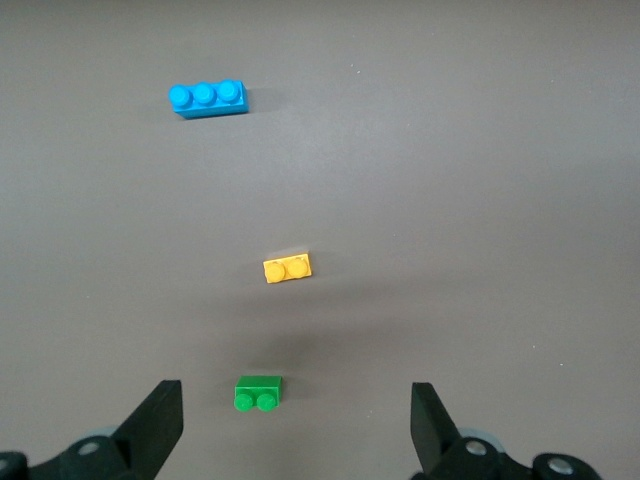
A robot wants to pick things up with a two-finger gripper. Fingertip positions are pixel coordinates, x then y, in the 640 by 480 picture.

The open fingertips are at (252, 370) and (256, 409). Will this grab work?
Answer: Yes

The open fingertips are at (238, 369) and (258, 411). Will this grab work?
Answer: Yes

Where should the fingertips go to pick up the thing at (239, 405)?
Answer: [[233, 391], [285, 391]]

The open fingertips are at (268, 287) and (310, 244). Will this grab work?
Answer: Yes

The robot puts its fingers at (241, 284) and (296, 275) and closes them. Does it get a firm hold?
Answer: No

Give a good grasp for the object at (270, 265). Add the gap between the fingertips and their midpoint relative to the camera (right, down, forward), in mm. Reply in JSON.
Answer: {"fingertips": [[285, 249], [292, 282]], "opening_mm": 50, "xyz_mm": [-49, 31, 558]}

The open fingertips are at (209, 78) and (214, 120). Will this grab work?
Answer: Yes

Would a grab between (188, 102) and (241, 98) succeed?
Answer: No

